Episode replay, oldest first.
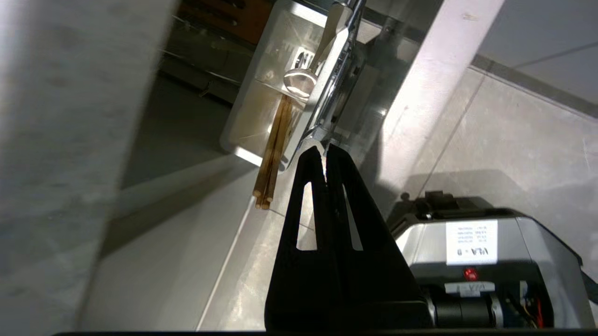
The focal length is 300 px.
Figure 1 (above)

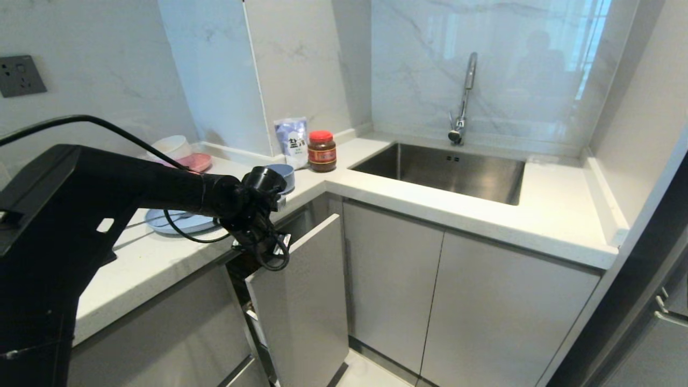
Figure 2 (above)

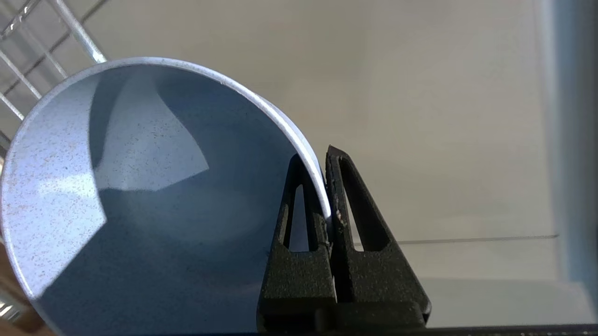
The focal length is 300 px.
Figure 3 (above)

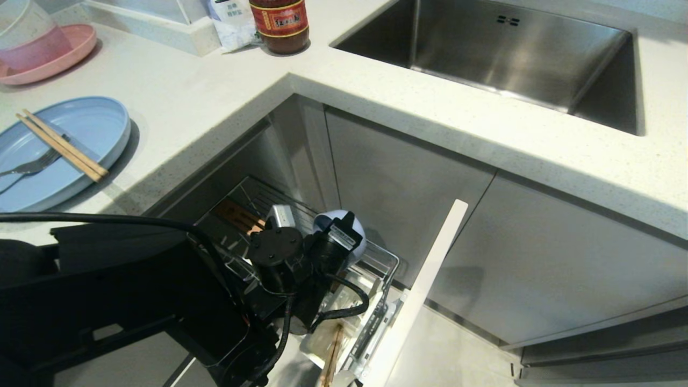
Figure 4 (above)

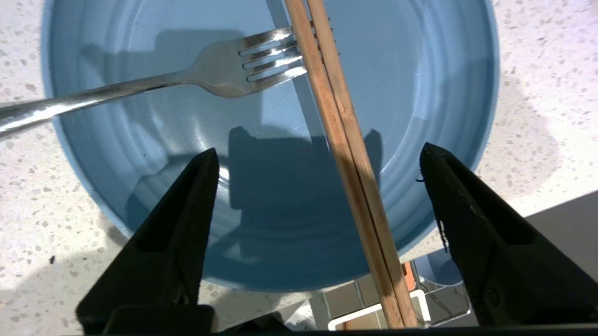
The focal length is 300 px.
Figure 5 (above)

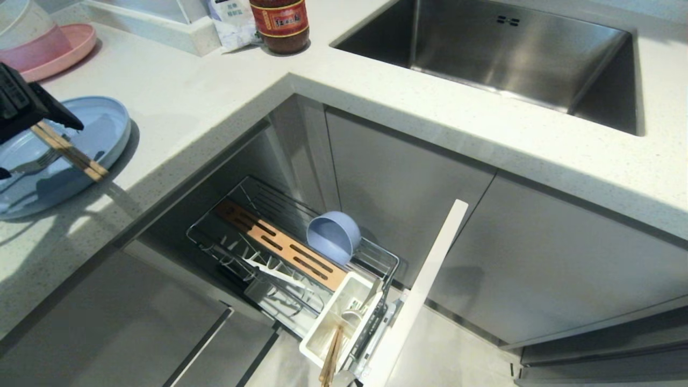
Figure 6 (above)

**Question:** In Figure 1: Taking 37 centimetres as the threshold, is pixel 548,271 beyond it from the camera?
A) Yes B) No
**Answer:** A

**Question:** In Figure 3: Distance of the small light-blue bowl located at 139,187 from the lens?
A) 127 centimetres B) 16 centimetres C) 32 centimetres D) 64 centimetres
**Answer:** B

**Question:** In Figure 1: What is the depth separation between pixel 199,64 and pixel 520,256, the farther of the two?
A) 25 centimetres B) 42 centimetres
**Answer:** A

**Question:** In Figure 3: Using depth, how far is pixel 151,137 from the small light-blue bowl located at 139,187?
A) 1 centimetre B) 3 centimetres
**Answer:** B

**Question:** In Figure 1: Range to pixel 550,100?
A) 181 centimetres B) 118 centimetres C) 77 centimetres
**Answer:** C

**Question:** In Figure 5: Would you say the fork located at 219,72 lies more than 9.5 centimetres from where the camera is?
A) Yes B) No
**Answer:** A

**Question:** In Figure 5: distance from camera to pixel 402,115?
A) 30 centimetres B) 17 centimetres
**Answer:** B

